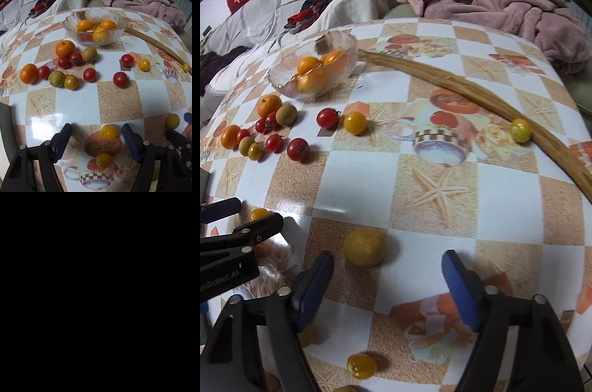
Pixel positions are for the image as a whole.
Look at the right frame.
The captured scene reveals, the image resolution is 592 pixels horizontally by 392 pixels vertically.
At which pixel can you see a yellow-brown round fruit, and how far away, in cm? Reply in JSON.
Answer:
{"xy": [364, 246], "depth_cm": 11.2}

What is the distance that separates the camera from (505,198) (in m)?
0.132

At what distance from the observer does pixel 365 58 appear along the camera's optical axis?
20.6 centimetres

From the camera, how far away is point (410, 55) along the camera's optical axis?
206 mm

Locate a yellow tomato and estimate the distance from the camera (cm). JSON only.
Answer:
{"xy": [521, 130], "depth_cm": 13.2}

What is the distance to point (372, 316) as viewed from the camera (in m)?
0.114

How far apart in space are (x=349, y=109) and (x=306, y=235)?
5.32 inches

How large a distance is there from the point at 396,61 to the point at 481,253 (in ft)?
0.762

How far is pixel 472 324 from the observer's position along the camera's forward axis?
62mm

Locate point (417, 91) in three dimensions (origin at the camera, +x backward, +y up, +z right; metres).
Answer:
(-0.177, 0.113, 0.024)

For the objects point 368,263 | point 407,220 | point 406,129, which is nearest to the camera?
point 368,263

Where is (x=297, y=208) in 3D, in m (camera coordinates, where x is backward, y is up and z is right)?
(-0.148, -0.010, -0.087)

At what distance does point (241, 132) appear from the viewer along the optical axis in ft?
0.582

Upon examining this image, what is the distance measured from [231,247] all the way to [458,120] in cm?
20.8

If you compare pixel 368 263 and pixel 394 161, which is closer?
pixel 368 263

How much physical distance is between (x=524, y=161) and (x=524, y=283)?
0.348 ft

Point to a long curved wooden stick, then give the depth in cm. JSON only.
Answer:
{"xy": [482, 100], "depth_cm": 15.4}

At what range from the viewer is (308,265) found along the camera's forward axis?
131 millimetres

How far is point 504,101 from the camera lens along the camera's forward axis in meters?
0.152

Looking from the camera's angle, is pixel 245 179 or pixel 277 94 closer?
pixel 245 179
